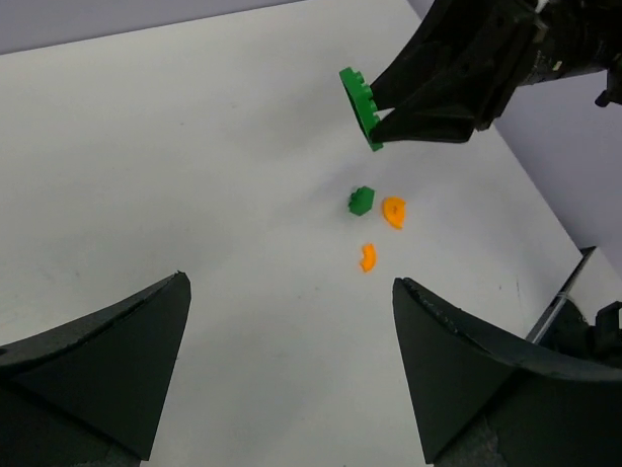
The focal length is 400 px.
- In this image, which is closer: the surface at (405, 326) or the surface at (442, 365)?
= surface at (442, 365)
